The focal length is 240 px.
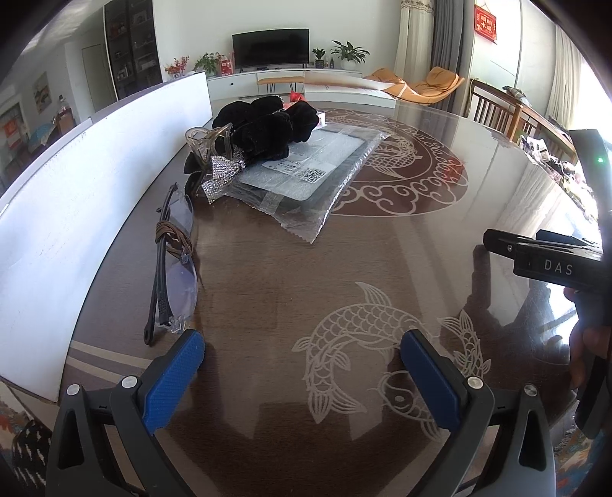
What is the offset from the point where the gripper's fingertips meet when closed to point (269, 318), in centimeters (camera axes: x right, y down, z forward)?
(-1.6, -0.6, -0.4)

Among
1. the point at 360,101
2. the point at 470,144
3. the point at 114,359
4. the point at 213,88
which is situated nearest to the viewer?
the point at 114,359

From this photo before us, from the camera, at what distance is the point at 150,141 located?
8.02 inches

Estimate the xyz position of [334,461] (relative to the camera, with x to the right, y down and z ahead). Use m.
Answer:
(0.016, 0.090, 0.080)

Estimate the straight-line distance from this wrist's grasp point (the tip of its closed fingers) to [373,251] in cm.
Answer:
7.2

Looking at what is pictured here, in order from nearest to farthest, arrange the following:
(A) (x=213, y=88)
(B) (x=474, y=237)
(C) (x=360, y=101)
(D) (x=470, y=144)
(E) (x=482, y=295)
(E) (x=482, y=295) → (B) (x=474, y=237) → (D) (x=470, y=144) → (C) (x=360, y=101) → (A) (x=213, y=88)

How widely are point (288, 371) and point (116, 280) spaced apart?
14.7 centimetres

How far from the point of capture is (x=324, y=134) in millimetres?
259

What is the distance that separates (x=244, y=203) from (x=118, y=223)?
0.419 ft

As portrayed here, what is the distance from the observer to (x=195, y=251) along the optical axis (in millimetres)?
159

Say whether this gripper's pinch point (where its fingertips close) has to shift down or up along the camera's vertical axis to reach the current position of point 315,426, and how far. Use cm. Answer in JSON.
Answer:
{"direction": "down", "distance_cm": 4.0}

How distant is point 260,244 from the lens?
0.528ft

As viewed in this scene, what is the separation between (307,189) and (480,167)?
302mm

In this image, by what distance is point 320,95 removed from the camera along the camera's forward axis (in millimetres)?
417

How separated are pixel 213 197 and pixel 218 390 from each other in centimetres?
15.0

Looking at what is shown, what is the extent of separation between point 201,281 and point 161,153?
0.207m

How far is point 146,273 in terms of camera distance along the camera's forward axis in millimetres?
147

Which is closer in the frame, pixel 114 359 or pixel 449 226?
pixel 114 359

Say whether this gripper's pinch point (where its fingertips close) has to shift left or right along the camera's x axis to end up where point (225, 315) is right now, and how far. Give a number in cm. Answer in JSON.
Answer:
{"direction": "left", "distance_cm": 4.2}

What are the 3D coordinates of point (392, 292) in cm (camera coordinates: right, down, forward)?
(5.6, 1.6, 13.6)

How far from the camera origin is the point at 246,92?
221.5 cm

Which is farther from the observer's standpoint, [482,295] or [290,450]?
[482,295]

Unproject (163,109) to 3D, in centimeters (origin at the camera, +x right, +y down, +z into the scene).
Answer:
(-17.2, -19.6, 21.1)

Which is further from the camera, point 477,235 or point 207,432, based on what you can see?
point 477,235

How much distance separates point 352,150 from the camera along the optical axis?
22.6 cm

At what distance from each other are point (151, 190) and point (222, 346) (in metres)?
0.204

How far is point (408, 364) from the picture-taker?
0.098m
